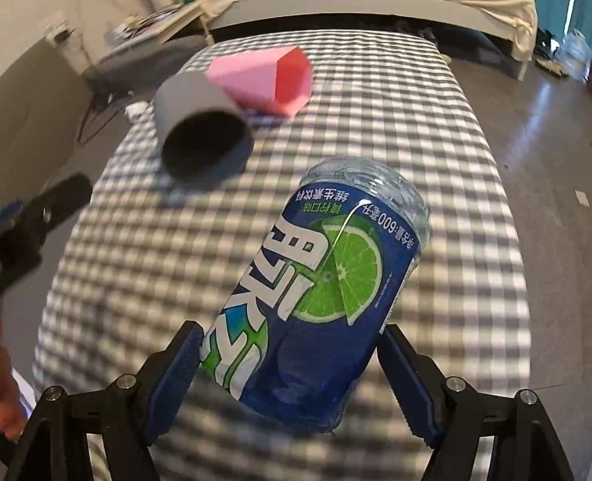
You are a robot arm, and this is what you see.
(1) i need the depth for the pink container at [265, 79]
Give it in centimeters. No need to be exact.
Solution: The depth is 20 centimeters.
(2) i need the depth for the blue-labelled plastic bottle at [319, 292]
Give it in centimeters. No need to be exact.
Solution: The depth is 9 centimeters.
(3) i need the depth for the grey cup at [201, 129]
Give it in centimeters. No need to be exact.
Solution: The depth is 22 centimeters.
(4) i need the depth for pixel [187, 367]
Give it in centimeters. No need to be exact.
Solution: The depth is 8 centimeters.
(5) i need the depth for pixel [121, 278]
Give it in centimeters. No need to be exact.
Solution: The depth is 18 centimeters.
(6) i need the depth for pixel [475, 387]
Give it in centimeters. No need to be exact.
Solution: The depth is 11 centimeters.
